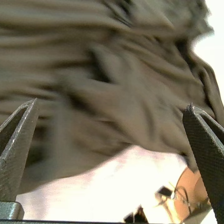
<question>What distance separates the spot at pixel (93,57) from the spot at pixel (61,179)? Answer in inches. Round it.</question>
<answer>6in</answer>
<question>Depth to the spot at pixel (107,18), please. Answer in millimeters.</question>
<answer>260mm</answer>
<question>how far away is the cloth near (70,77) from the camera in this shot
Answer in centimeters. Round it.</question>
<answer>25cm</answer>
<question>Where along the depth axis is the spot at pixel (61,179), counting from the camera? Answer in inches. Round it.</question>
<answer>10in</answer>
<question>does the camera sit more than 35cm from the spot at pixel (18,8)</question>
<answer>No</answer>
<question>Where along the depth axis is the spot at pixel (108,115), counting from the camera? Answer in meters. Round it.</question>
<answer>0.25m</answer>
